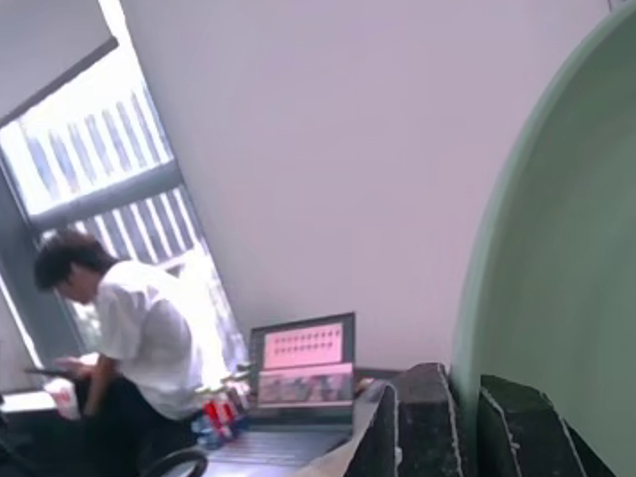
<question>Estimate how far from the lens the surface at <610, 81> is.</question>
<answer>12.1 cm</answer>
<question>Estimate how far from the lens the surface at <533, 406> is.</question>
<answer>7.6 cm</answer>
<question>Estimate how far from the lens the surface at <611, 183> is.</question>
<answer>12.4 cm</answer>
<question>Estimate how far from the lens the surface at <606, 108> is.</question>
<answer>12.1 cm</answer>
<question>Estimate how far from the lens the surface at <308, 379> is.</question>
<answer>115.5 cm</answer>
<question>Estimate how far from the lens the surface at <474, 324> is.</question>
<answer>8.8 cm</answer>
